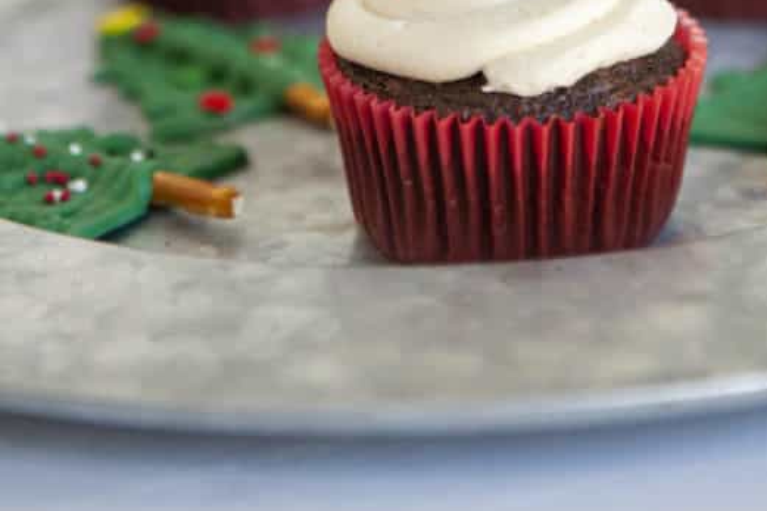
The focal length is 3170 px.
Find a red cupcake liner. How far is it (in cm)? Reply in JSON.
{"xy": [514, 173], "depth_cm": 55.7}
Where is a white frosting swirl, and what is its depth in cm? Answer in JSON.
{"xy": [502, 19], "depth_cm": 55.6}
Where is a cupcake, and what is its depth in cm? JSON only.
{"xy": [510, 8], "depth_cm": 55.9}
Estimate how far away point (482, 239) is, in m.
0.569
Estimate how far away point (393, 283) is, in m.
0.527
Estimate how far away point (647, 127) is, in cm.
56.3
